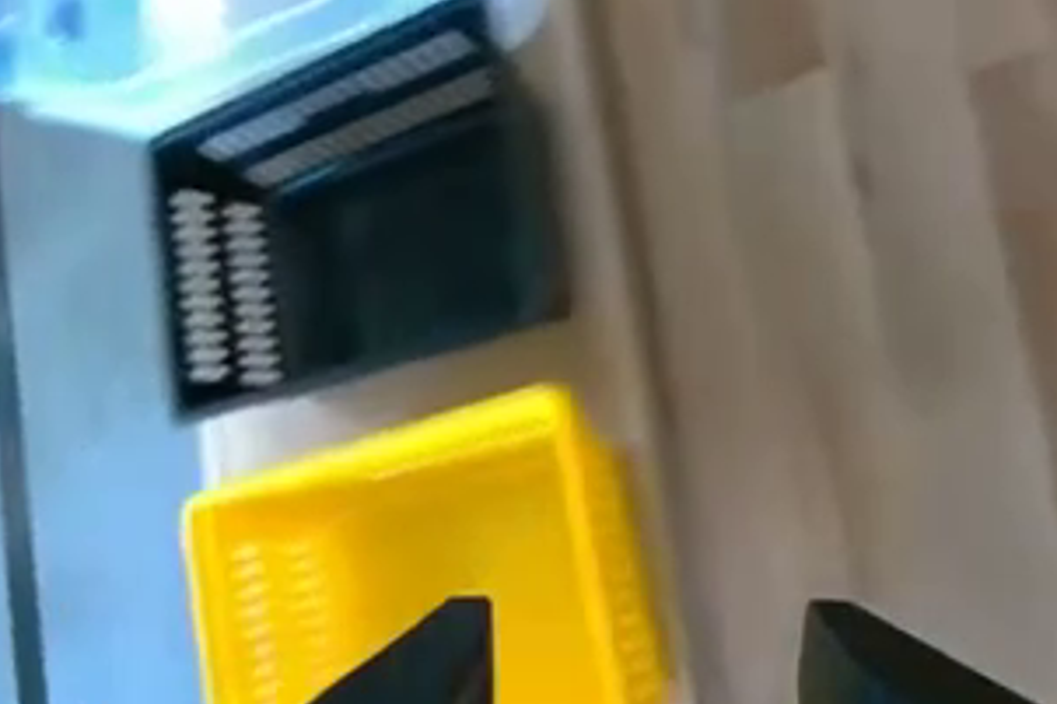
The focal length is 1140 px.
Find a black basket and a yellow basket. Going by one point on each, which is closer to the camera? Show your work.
Black basket: at (358, 232), depth ≈ 48.9 cm
Yellow basket: at (460, 506), depth ≈ 44.0 cm
Compare the depths: 44.0 < 48.9
Closer: yellow basket
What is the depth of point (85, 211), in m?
1.82
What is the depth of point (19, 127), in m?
1.91
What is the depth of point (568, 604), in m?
0.42
